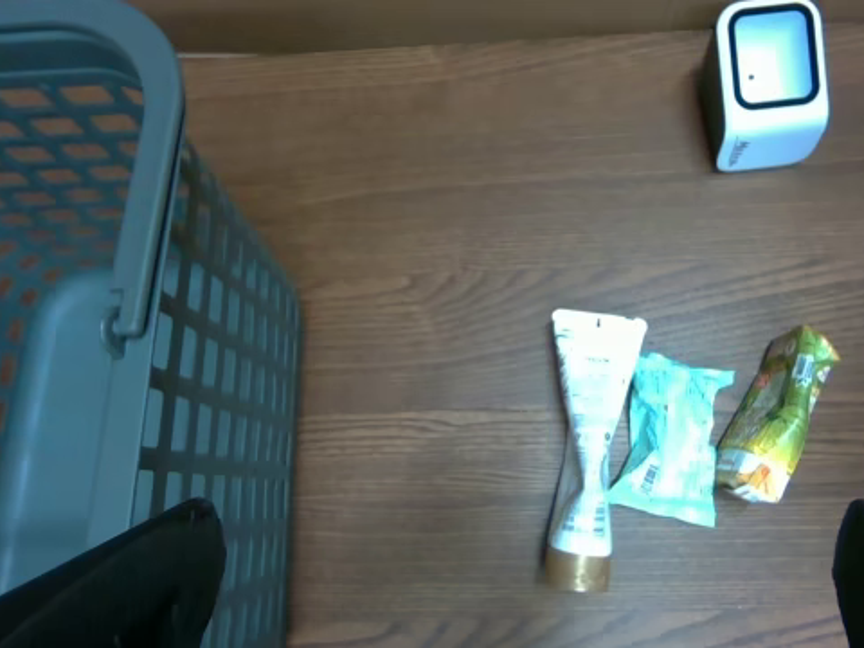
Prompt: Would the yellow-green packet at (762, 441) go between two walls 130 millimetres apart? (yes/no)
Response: Yes.

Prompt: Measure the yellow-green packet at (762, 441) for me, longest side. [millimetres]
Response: 137

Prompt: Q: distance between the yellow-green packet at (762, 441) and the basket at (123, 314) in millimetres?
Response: 395

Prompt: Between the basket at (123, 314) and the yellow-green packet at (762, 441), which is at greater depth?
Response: yellow-green packet

